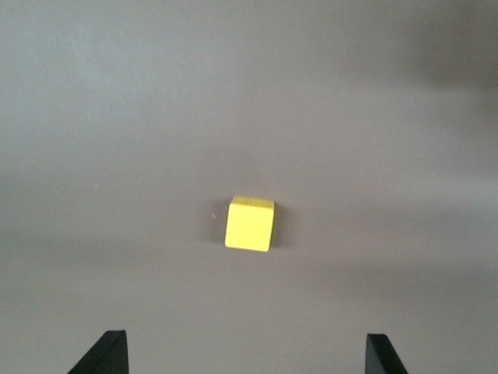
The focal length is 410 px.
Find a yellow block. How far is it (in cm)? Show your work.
Pixel: (250, 214)
Edges: (227, 221), (272, 226)
Size in pixels = √((272 - 227)² + (226 - 221)²) = 45 px
Actual size ≈ 5.0 cm
Distance = focal length × actual size / size in pixels = 410 × 5.0 / 45 = 45.6 cm
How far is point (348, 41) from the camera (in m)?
0.458
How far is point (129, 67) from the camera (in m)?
0.468
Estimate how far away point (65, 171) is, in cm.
49.2
